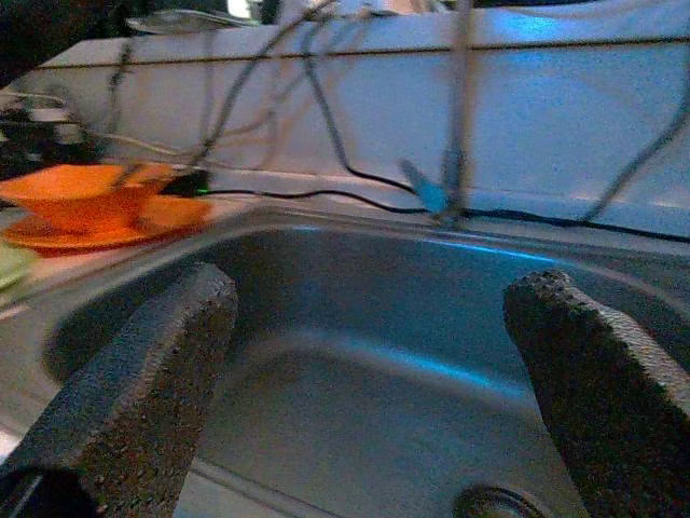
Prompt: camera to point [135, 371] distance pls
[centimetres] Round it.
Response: Approx. 6 cm.

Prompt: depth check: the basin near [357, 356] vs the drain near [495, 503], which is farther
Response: The basin.

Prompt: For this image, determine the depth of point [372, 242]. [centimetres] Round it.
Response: Approx. 50 cm.

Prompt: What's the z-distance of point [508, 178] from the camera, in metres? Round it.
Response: Approx. 0.50 m.

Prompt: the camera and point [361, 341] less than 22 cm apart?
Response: No.

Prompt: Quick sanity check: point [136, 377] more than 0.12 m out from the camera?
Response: No.

